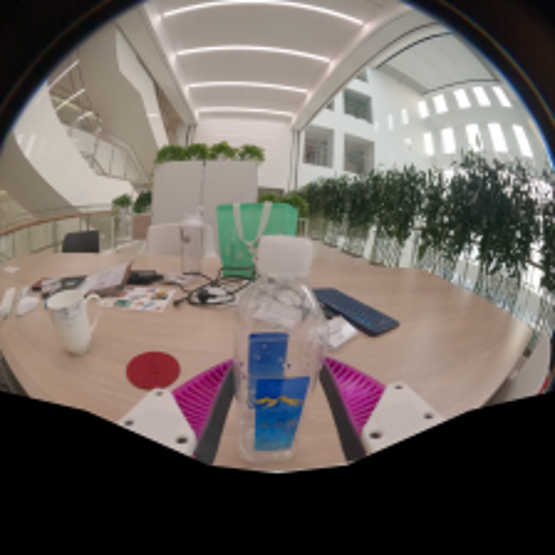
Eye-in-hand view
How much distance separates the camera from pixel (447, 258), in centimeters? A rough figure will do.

191 cm

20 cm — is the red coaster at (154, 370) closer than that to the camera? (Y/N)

N

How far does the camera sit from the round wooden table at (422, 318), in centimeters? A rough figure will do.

51 cm

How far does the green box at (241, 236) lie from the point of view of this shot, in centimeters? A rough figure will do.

69 cm

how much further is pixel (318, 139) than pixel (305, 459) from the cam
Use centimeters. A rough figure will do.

557 cm

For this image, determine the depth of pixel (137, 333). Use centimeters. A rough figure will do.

34 cm

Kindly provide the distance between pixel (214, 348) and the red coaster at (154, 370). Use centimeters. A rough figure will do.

11 cm

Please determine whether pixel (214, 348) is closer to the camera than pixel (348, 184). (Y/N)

Y

